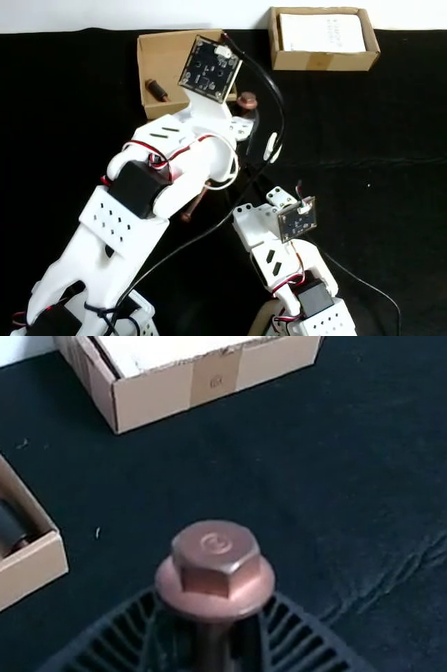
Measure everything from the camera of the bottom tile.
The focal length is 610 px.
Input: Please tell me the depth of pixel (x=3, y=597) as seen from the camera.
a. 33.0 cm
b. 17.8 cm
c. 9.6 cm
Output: a. 33.0 cm
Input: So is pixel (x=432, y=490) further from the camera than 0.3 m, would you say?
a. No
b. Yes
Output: b. Yes
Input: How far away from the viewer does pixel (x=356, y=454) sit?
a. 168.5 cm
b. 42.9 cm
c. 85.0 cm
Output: b. 42.9 cm
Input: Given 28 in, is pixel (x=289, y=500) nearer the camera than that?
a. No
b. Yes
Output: b. Yes
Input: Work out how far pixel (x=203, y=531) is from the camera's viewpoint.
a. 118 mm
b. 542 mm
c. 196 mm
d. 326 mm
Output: a. 118 mm
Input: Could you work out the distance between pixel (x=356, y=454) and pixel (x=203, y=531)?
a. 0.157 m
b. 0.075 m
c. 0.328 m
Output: c. 0.328 m
